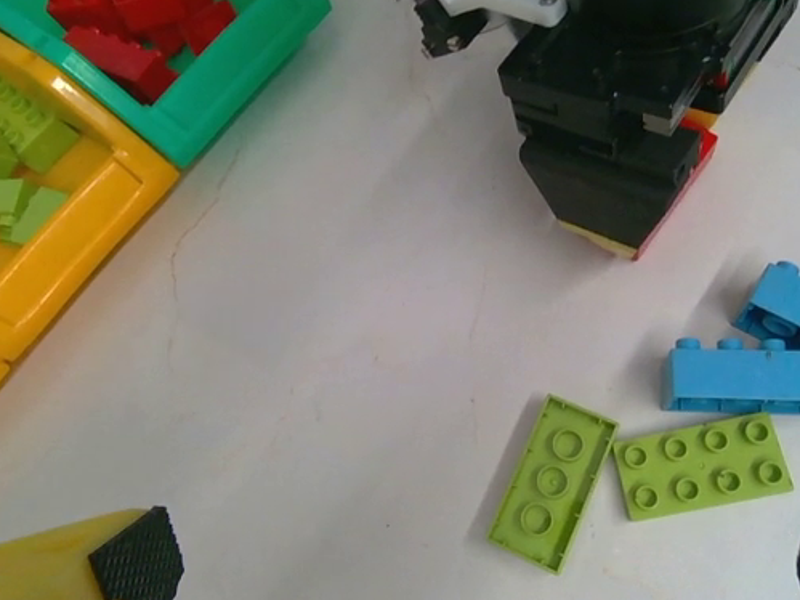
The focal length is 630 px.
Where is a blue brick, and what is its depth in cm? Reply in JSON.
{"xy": [795, 310], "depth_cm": 24.1}
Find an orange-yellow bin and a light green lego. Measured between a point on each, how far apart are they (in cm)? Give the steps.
Orange-yellow bin: pixel (15, 289), depth ≈ 28.9 cm
Light green lego: pixel (571, 438), depth ≈ 26.2 cm
Gap across the image ≈ 26.0 cm
Depth gap = 28.9 - 26.2 = 2.7 cm
Total distance = sqrt(gap across the image^2 + depth gap^2) = sqrt(26.0^2 + 2.7^2) = 26.1 cm
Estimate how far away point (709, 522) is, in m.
0.249
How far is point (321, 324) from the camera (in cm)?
30.4
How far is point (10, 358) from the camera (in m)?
0.292
